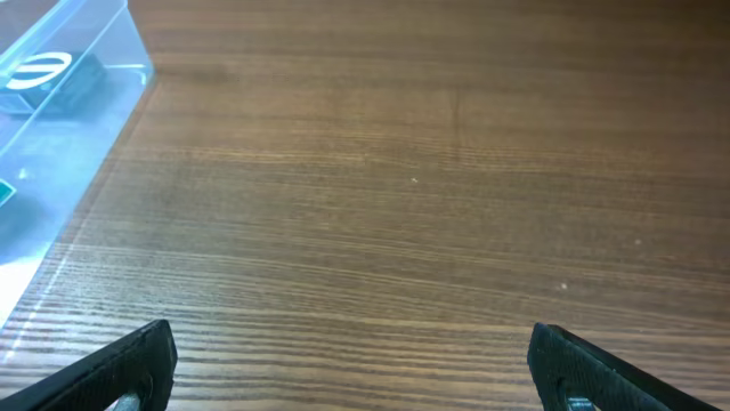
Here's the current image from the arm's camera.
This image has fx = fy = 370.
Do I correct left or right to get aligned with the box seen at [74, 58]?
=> The box seen at [74, 58]? left.
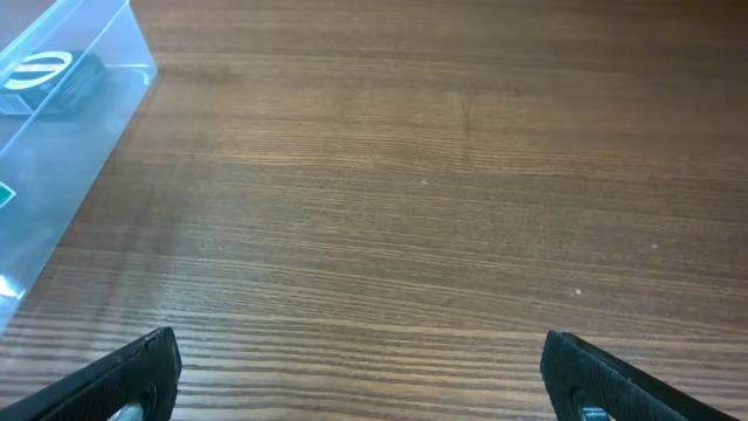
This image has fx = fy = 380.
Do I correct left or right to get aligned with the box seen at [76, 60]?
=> The box seen at [76, 60]? left.
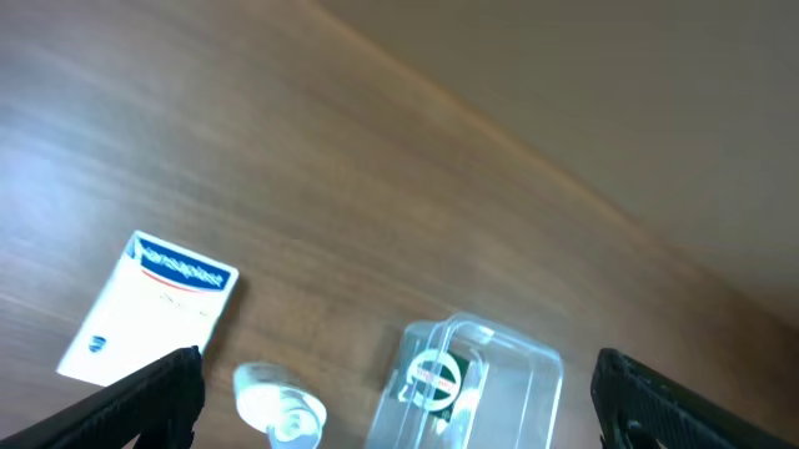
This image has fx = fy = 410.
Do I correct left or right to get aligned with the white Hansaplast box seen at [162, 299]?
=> The white Hansaplast box seen at [162, 299]? left.
